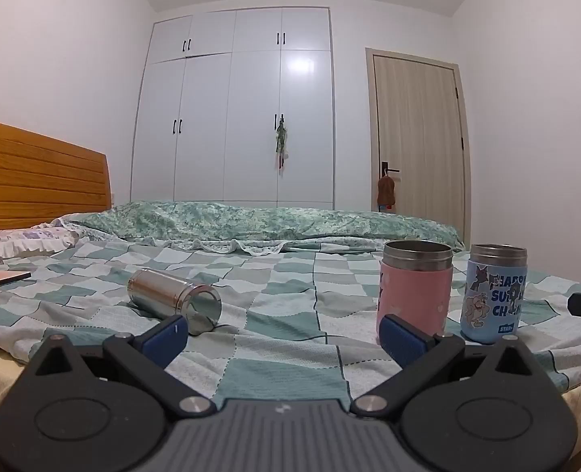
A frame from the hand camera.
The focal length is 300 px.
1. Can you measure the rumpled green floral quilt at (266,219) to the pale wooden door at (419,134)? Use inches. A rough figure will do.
70 inches
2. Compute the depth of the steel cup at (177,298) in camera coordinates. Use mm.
327 millimetres
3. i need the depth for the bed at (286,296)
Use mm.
500 millimetres
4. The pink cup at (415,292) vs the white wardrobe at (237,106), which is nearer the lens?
The pink cup
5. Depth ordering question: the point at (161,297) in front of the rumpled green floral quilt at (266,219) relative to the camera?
Yep
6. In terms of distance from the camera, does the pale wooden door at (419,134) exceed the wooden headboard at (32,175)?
Yep
